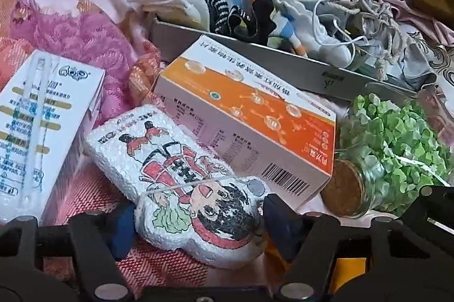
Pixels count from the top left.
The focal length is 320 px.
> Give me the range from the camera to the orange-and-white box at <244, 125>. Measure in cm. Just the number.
18.6
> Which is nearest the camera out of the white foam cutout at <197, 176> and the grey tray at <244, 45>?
white foam cutout
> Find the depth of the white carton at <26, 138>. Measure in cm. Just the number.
13.7
